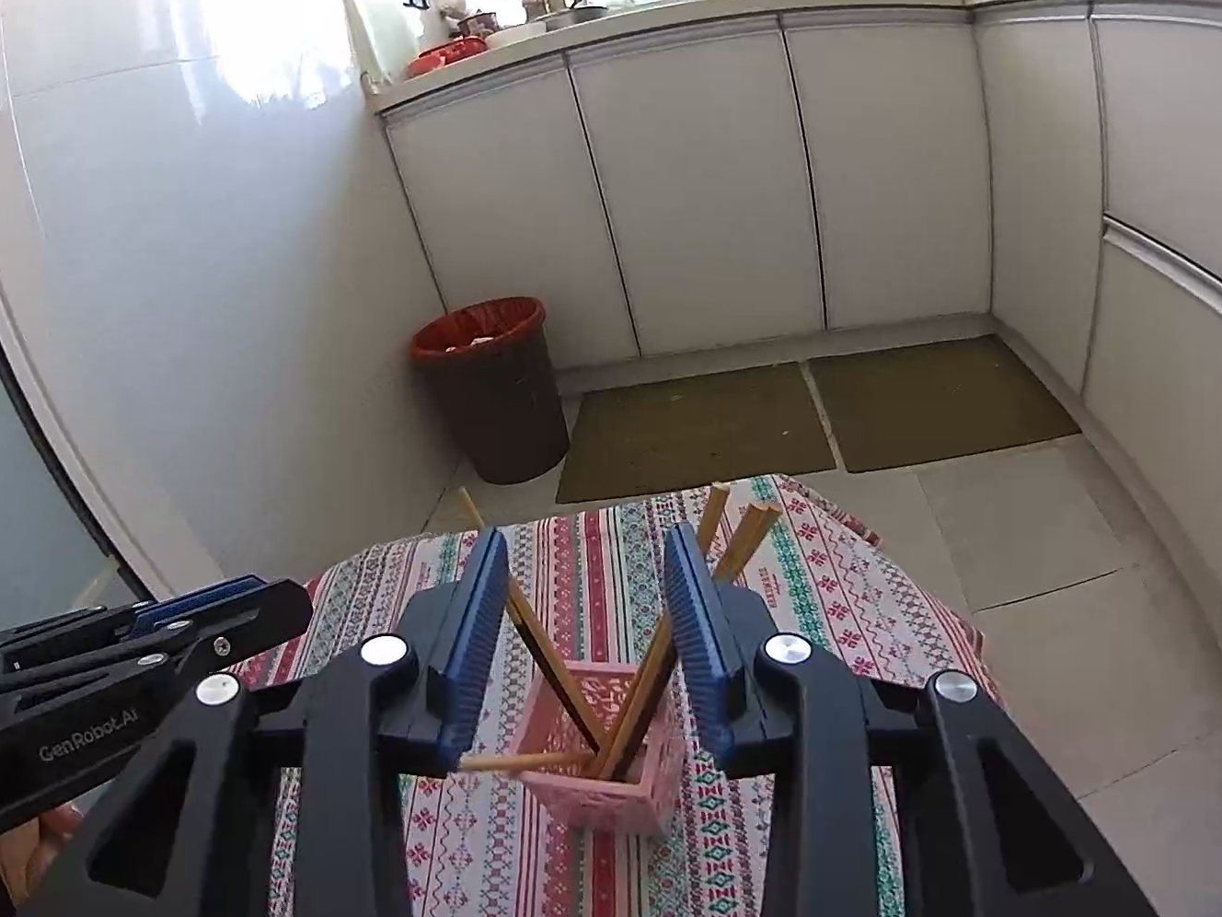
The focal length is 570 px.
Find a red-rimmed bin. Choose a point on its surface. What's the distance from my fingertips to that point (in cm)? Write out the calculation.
Where the fingertips would meet: at (591, 560), depth ~ 12.9 cm
Red-rimmed bin: at (482, 358), depth ~ 93.9 cm
Forward = object depth - fingertip depth = 93.9 - 12.9 = 81.0 cm
Right of the fingertips ~ -17.6 cm
Down from the fingertips ~ -11.2 cm
Total distance = sqrt(forward**2 + right**2 + down**2) = sqrt(81.0**2 + (-17.6)**2 + (-11.2)**2) = 83.6 cm
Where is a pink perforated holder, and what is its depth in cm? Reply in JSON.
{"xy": [640, 803], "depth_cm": 22.9}
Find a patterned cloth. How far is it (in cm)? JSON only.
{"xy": [538, 890], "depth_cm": 24.8}
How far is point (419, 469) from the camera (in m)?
1.037
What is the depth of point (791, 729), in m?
0.061
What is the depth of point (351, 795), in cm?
4.9
